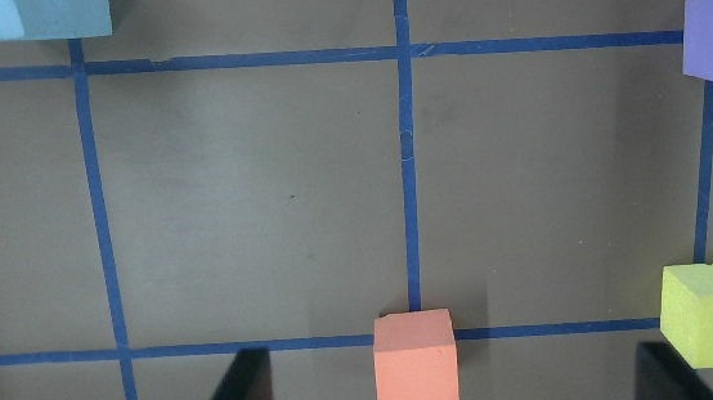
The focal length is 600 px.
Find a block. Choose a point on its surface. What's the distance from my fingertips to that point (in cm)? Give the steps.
Where the fingertips would meet: at (449, 358), depth ≈ 16.0 cm
Block: at (416, 347), depth ≈ 43.7 cm
Ahead = object depth − fingertip depth = 43.7 − 16.0 = 27.7 cm
Right of the fingertips ≈ -0.4 cm
Down from the fingertips ≈ 9.2 cm
Distance = √(ahead² + right² + down²) = √(27.7² + (-0.4)² + 9.2²) = 29.2 cm
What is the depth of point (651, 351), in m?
0.137
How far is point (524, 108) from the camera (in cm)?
46.1
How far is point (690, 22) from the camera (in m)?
0.441
